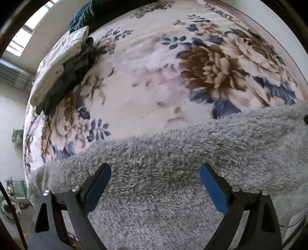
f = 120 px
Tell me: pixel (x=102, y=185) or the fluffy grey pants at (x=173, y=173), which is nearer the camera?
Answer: pixel (x=102, y=185)
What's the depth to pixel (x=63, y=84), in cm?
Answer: The camera is 28.8 centimeters from pixel (x=63, y=84).
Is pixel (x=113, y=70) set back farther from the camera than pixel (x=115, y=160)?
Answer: yes
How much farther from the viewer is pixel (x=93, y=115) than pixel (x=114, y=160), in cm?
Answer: Looks like 8.4 centimeters.
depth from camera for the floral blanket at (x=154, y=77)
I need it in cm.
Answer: 22.4 centimeters or so.
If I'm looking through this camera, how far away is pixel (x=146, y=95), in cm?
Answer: 22.0 centimeters.
